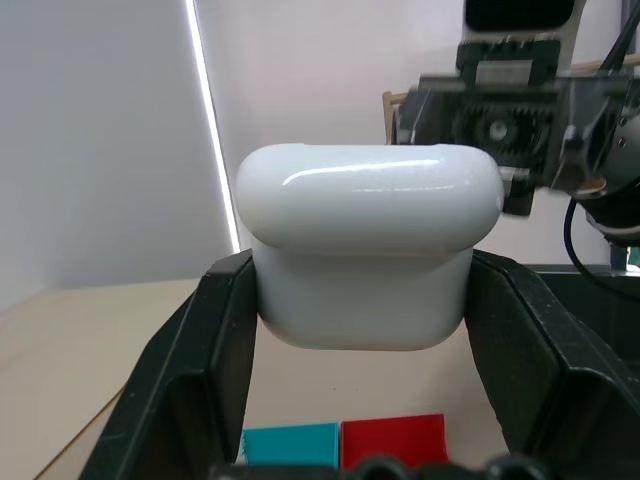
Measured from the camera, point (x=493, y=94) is 145 millimeters away.
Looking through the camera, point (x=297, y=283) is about 88 millimeters away.
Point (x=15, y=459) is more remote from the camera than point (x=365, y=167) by 242 millimeters.
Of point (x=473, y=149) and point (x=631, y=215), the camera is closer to point (x=473, y=149).
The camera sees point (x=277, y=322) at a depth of 93 millimeters.
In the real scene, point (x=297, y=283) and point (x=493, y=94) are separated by 111 millimeters, point to point.
